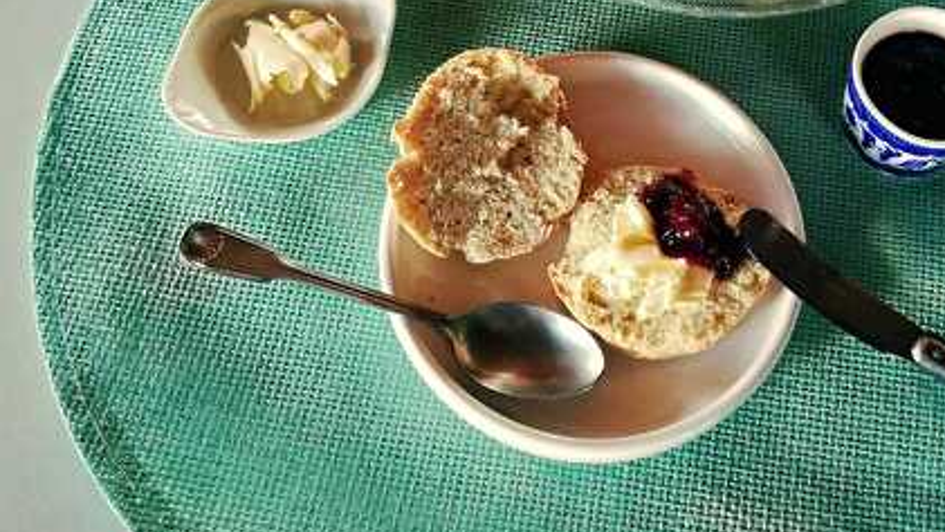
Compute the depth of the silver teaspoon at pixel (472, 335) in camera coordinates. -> 53.1 cm.
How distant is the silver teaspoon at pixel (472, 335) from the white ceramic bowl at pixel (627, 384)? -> 5.1 cm.
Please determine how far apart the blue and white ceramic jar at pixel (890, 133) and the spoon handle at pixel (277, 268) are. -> 19.9 cm.
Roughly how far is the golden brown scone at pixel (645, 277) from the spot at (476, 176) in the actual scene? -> 6.6 cm.
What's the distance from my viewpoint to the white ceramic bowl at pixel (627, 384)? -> 53.7 cm.
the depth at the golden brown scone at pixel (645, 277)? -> 52.5 cm.
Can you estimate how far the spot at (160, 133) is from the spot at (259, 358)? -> 8.8 cm.
